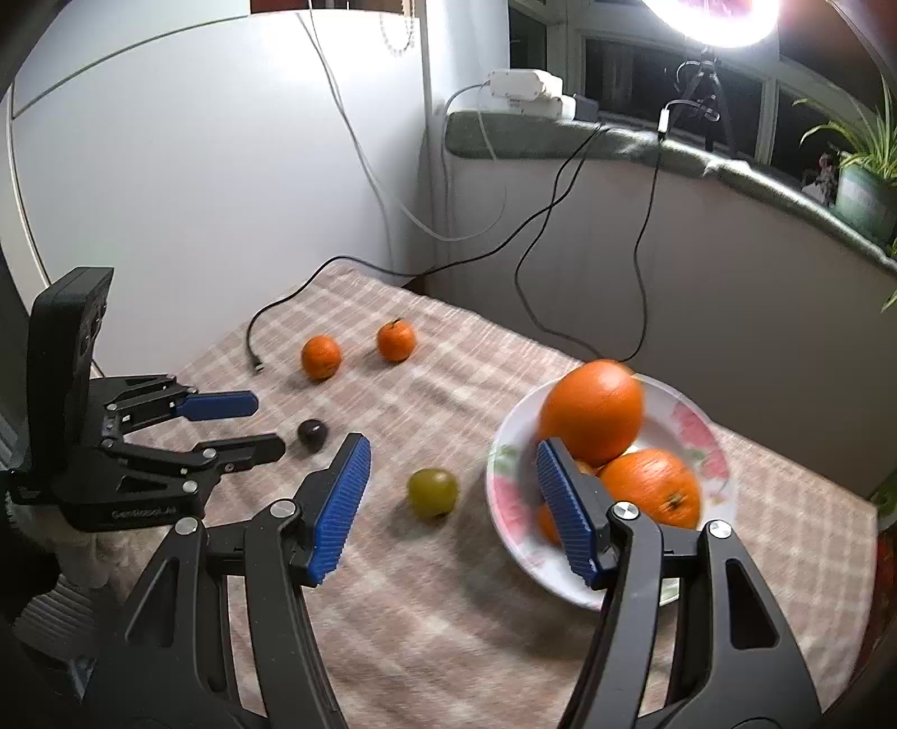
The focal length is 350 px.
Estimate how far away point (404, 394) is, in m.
0.293
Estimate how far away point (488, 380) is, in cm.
30.1
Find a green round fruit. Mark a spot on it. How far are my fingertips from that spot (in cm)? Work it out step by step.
Where the fingertips would meet: pixel (453, 449), depth ≈ 12.9 cm
Green round fruit: pixel (431, 487), depth ≈ 20.0 cm
Forward = object depth − fingertip depth = 20.0 − 12.9 = 7.1 cm
Right of the fingertips ≈ -1.3 cm
Down from the fingertips ≈ 4.4 cm
Total distance = √(forward² + right² + down²) = √(7.1² + (-1.3)² + 4.4²) = 8.5 cm
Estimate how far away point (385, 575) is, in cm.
18.0
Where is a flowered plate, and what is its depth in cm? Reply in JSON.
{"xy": [677, 426], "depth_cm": 22.0}
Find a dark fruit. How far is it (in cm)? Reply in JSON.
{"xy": [313, 431], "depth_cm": 24.8}
